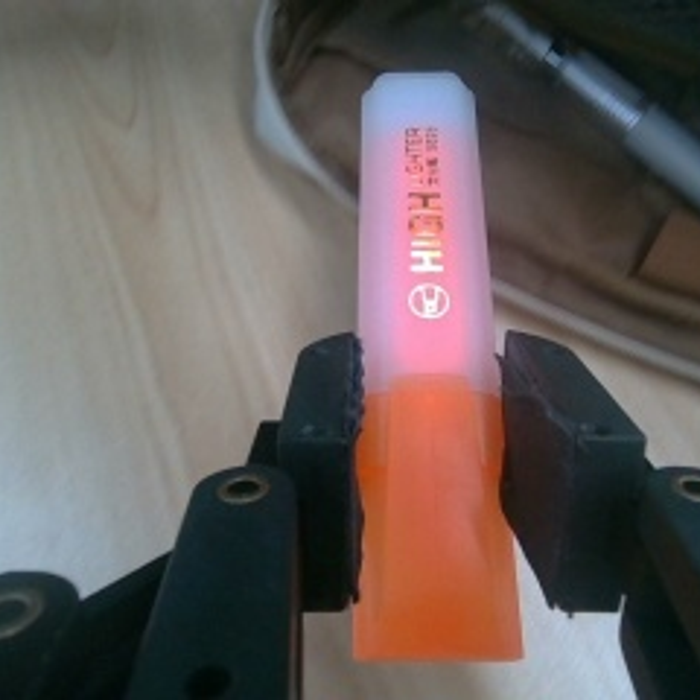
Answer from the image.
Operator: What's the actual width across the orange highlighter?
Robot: Close to 19 mm.
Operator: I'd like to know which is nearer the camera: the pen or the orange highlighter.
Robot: Closer: the orange highlighter
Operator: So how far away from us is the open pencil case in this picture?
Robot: The depth is 168 mm.
